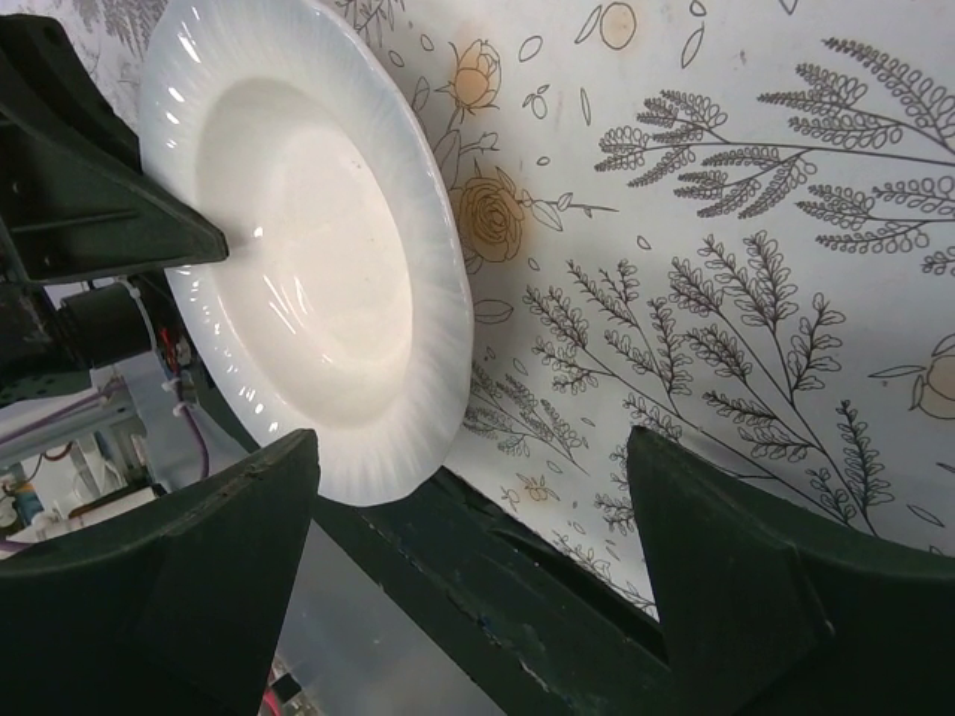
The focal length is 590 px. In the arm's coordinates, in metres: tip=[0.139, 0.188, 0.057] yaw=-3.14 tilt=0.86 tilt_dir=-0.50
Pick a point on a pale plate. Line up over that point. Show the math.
Pale plate: pixel (333, 324)
Spot straight below the gripper: (580, 379)
Offset right in the image ~ -0.117 m
Offset up in the image ~ -0.015 m (measured parallel to the ground, though from here the point appears above the landing spot)
Image right, in the arm's axes = (cos(yaw), sin(yaw)) = (cos(-3.14), sin(-3.14)) = (-1.000, -0.002)
Image up, in the arm's axes = (-sin(yaw), cos(yaw)) = (0.002, -1.000)
Move = offset right * image right + offset up * image up = -0.117 * (-1.000, -0.002) + (-0.015) * (0.002, -1.000) = (0.117, 0.015) m
New position = tip + move = (0.139, 0.188) + (0.117, 0.015) = (0.256, 0.203) m
Distance to move = sqrt(0.117**2 + 0.015**2) = 0.118 m
Lined up already (within 0.02 m)? 0.118 >= 0.02, so no
